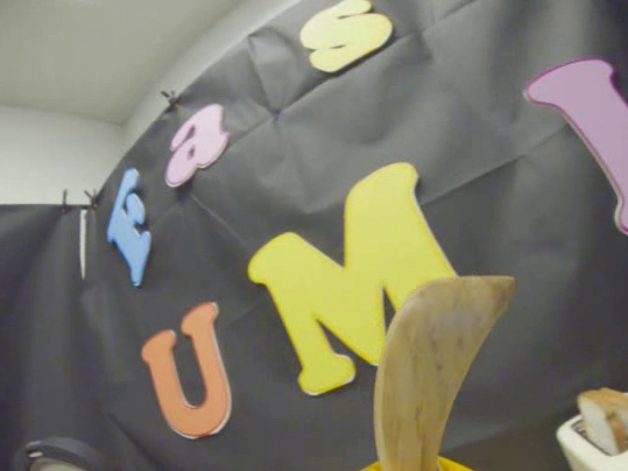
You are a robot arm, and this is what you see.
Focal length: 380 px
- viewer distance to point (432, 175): 56.4cm
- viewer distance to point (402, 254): 55.7cm
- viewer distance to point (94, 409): 93.8cm
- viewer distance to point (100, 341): 103.8cm
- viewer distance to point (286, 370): 63.5cm
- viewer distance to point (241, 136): 87.5cm
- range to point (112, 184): 125.2cm
